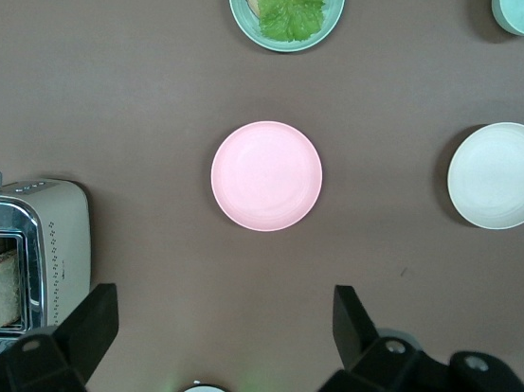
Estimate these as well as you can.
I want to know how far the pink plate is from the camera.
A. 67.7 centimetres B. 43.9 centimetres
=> A
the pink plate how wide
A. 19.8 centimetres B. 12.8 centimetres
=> A
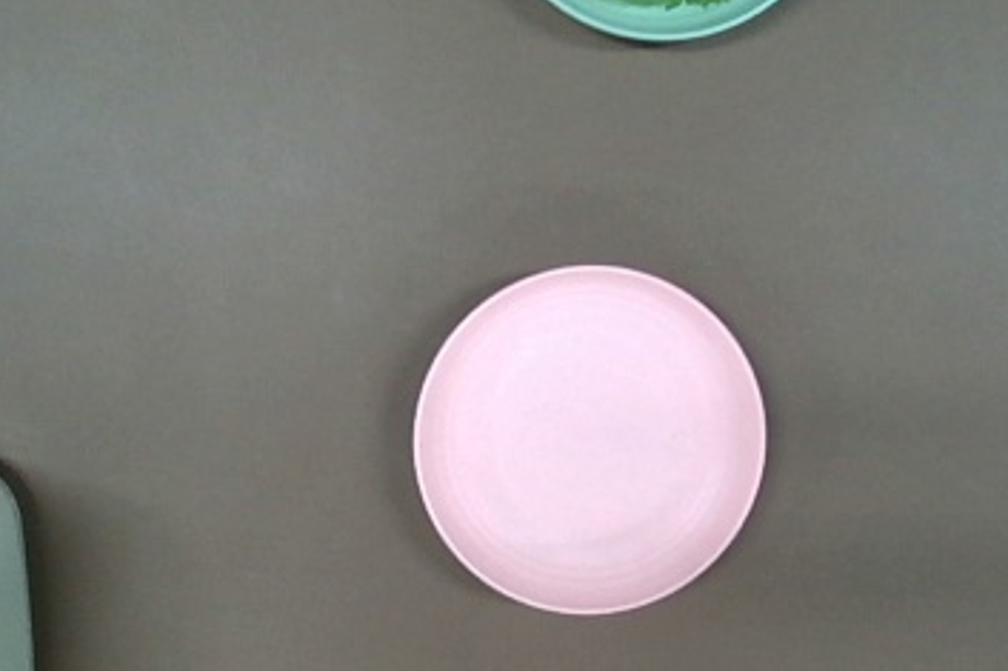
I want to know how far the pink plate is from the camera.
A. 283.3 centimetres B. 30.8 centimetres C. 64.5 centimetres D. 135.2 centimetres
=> C
